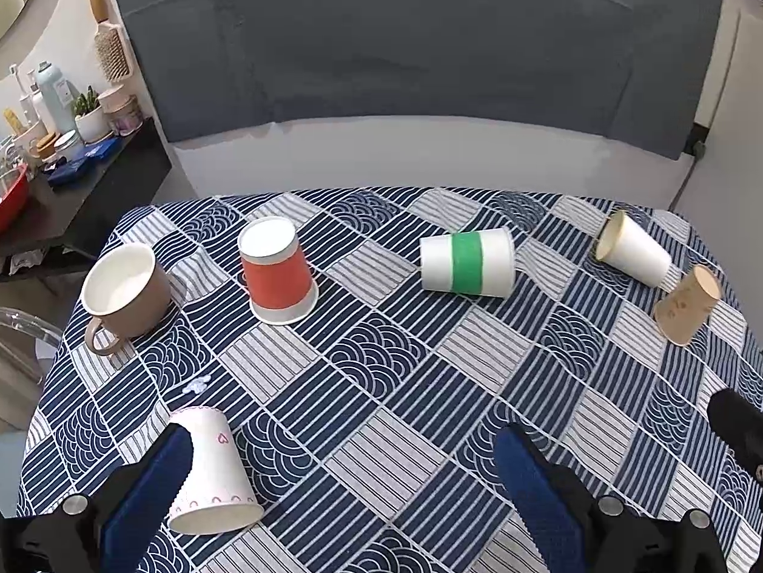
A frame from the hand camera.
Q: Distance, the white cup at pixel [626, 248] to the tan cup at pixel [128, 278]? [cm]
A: 58.4cm.
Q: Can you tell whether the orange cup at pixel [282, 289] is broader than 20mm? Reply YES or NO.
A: YES.
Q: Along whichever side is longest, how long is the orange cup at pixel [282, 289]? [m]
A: 0.107m.
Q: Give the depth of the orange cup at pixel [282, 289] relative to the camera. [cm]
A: 34.5cm.
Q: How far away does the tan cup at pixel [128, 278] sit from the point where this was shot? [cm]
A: 37.7cm.
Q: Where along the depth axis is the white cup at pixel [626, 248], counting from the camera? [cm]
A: 34.1cm.
